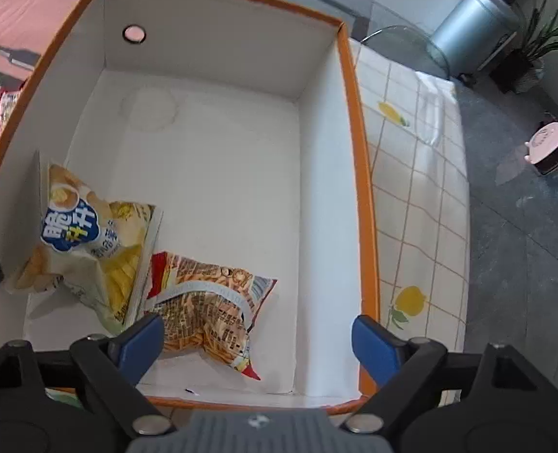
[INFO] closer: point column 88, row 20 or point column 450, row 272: point column 88, row 20
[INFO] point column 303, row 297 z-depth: 11.2 inches
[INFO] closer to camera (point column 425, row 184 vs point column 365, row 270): point column 365, row 270
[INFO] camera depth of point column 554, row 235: 47.6 inches
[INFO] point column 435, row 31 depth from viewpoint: 51.9 inches
